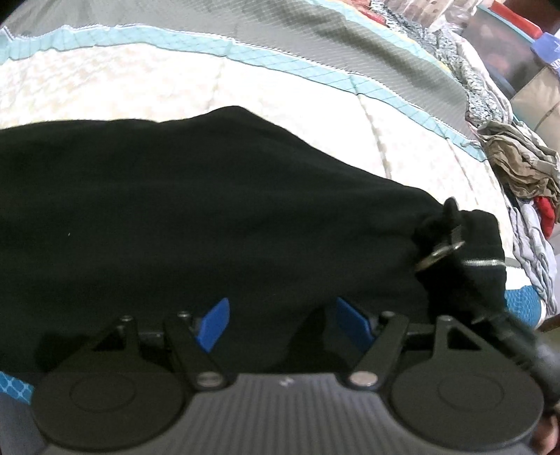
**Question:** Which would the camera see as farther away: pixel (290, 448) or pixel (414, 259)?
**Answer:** Pixel (414, 259)

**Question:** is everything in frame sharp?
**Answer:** No, the dark shape at the lower right is blurred, while most of the fabric is reasonably clear.

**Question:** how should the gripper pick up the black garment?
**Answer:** Pinch a fold or edge of the fabric and lift slowly so it doesn't drag the bedding along.

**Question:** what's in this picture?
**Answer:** A gripper with blue-tipped fingers is over a black garment spread on pale bedding, with a pile of mixed fabrics at the upper right.

